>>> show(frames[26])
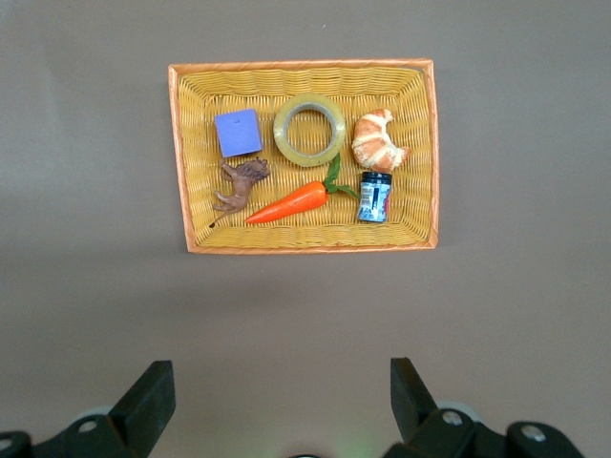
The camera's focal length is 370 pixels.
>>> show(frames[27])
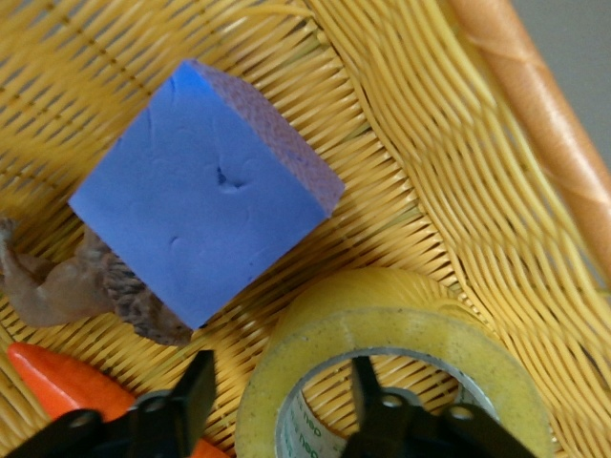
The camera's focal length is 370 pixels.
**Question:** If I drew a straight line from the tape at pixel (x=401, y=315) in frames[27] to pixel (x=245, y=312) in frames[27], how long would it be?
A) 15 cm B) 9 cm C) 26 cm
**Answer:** B

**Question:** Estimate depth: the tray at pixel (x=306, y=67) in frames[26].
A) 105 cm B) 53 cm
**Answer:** B

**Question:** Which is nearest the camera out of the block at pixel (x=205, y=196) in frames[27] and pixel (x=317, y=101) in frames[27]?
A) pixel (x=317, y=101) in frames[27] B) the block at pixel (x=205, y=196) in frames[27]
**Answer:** B

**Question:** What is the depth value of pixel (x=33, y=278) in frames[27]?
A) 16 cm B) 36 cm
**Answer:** A

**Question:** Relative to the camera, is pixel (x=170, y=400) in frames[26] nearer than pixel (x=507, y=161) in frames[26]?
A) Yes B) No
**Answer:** A

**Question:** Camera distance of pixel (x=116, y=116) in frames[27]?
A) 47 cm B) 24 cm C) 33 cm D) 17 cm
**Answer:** D

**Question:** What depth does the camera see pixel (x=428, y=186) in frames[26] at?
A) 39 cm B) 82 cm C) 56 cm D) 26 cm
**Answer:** C

